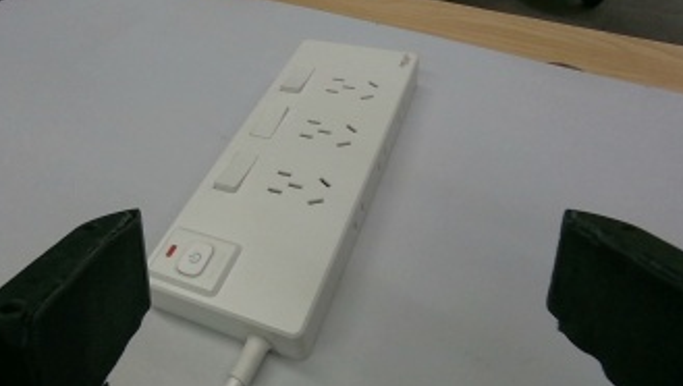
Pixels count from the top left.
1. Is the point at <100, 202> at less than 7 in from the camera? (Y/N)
N
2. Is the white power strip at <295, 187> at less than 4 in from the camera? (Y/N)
N
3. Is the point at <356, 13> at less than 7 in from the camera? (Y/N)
N
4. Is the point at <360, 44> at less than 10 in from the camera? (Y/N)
N
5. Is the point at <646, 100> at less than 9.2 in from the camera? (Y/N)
N
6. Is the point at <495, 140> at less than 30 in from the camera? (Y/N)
Y
